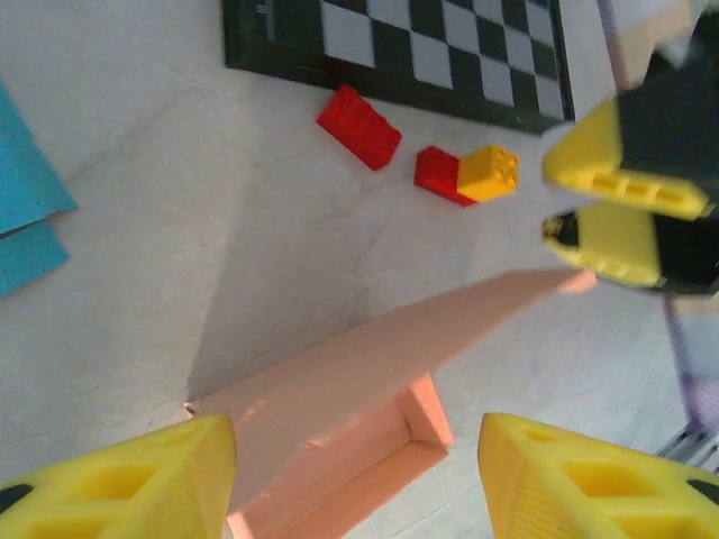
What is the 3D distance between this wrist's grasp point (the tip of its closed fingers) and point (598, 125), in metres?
0.161

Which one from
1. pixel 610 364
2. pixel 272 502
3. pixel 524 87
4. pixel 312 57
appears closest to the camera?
pixel 272 502

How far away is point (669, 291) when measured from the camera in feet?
0.755

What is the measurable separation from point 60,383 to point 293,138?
21.4cm

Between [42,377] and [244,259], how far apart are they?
0.128 metres

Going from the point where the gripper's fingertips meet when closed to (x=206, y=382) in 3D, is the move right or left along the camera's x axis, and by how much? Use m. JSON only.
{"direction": "left", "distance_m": 0.092}

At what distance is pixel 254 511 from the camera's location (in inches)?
10.75

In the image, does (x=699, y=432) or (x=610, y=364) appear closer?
(x=610, y=364)

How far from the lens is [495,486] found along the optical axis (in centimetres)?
8.3

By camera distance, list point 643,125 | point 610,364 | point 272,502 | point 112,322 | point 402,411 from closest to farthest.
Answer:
point 643,125 < point 112,322 < point 272,502 < point 402,411 < point 610,364

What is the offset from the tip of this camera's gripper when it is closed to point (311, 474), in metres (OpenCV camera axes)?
(-0.029, 0.103, 0.205)

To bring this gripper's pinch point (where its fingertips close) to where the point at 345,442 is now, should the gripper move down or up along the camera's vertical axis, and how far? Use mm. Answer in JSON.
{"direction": "down", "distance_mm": 87}

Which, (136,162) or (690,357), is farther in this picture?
(690,357)

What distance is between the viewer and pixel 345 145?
34.6cm

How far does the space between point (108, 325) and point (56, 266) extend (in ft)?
0.135

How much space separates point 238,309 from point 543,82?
14.68 inches

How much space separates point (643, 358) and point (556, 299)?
0.615ft

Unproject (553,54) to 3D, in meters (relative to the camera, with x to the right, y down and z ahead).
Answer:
(0.209, -0.226, 0.456)

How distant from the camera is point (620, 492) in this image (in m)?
0.069

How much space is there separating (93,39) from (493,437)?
1.002 feet

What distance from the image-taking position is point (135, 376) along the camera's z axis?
25.1 cm

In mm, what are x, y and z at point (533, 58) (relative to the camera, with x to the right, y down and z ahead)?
(179, -211, 434)

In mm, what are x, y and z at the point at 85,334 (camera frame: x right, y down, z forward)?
(-147, 35, 241)

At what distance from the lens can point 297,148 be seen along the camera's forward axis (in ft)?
1.067

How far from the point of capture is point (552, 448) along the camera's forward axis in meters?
0.073

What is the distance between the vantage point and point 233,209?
294 mm

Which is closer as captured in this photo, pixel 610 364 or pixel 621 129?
pixel 621 129
